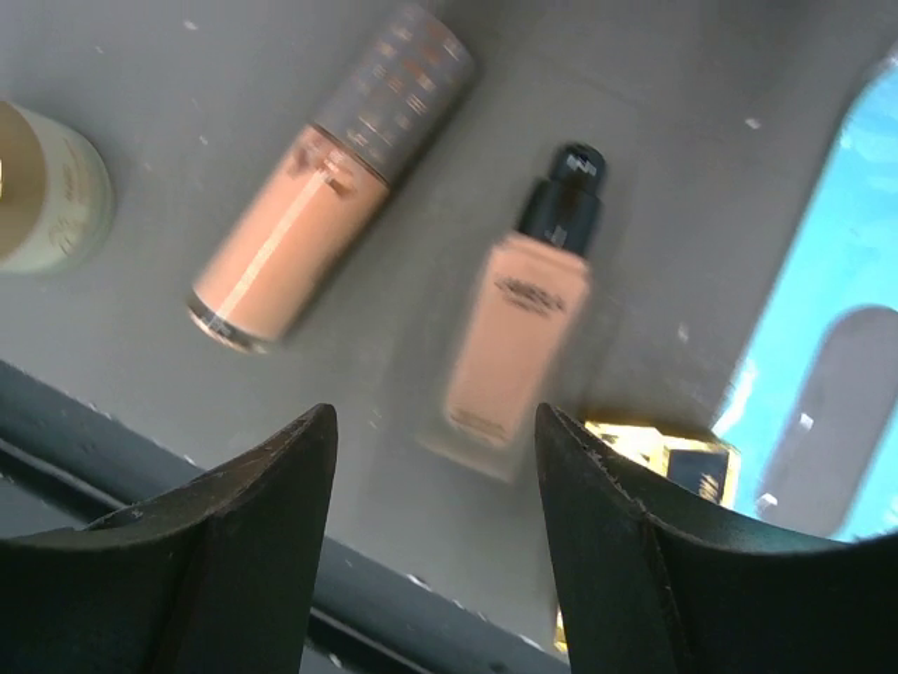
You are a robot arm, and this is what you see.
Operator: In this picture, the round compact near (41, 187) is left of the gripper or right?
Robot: Left!
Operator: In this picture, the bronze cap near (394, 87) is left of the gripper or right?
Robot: Left!
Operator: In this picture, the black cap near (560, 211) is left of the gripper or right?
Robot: Right!
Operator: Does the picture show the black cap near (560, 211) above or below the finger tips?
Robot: In the picture, the black cap near (560, 211) is above the finger tips.
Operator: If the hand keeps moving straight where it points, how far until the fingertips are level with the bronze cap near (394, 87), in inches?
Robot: About 3.2 inches.
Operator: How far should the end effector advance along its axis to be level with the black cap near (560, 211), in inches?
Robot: The black cap near (560, 211) is 2.1 inches ahead.
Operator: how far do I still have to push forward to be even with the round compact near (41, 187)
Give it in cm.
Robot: 6.5 centimetres or so.
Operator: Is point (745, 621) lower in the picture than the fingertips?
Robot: Yes.
